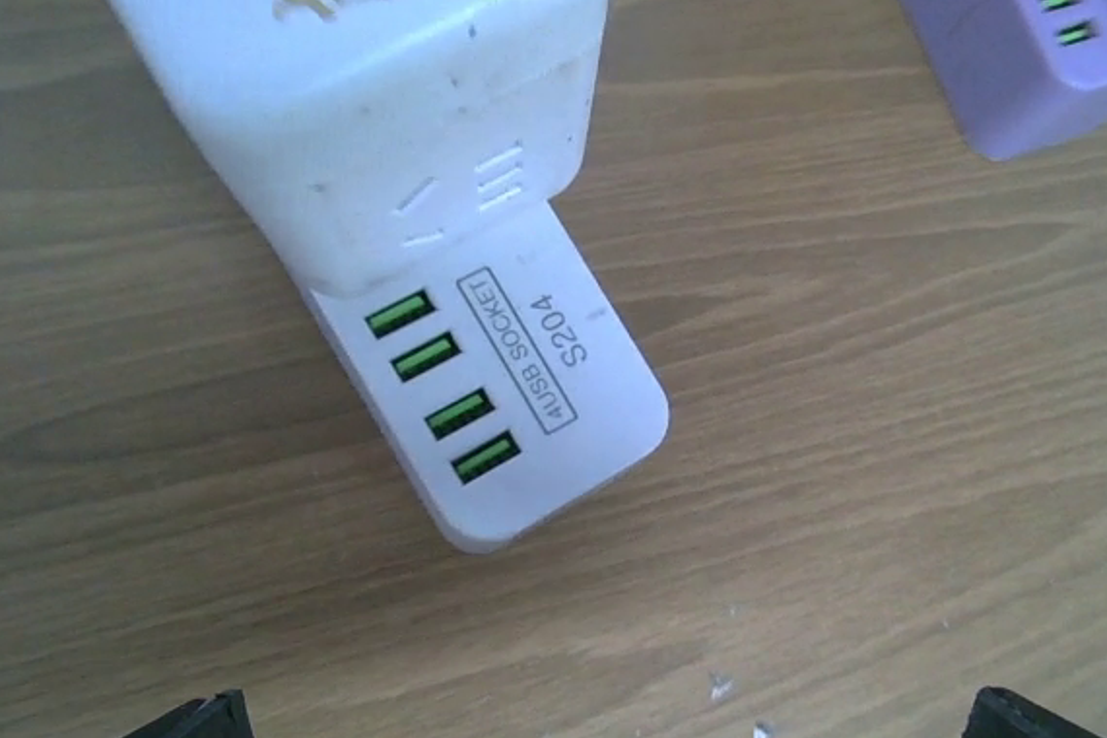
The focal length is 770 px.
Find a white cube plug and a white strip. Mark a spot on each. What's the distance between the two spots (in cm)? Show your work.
White cube plug: at (366, 96), depth ≈ 8.6 cm
White strip: at (502, 385), depth ≈ 14.2 cm
Difference in the image plane ≈ 2.8 cm
Depth difference = 14.2 - 8.6 = 5.6 cm
Straight-line distance = √(difference in the image plane² + depth difference²) = √(2.8² + 5.6²) = 6.3 cm
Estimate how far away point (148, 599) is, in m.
0.153
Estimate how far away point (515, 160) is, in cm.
12.3
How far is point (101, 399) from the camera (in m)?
0.157
